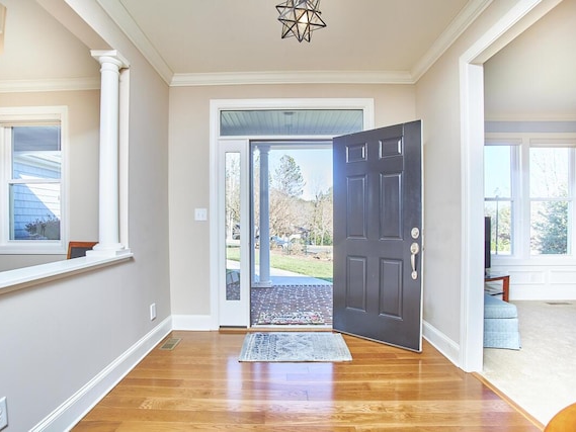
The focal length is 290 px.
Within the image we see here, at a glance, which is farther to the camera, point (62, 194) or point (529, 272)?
point (529, 272)

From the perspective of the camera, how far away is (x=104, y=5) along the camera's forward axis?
1.89 m

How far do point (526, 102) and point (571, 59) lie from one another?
122 cm

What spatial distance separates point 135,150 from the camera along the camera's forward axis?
2334mm

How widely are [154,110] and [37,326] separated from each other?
6.54 ft

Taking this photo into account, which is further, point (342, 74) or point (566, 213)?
point (566, 213)

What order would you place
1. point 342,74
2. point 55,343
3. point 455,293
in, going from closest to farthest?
point 55,343
point 455,293
point 342,74

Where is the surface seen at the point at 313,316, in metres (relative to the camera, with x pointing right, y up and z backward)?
(0.31, -1.23, -3.55)

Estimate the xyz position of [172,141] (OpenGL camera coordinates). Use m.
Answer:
(-1.22, 0.79, -3.03)

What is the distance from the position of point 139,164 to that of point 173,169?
636 millimetres

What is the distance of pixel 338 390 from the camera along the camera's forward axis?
1.96 metres

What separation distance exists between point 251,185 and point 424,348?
7.55 feet

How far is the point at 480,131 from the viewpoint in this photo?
219cm

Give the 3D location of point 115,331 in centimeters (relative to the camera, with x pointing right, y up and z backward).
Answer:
(-123, -82, -203)

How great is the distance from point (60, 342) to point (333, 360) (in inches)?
73.3

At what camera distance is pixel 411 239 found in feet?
8.40

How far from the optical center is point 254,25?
2.24m

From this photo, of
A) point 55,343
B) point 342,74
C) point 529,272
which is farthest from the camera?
point 529,272

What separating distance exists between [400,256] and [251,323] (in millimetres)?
1728

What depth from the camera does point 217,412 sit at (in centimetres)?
173

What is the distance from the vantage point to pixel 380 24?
7.39 feet

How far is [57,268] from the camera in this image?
1.54 m

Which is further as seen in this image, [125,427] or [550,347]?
[550,347]
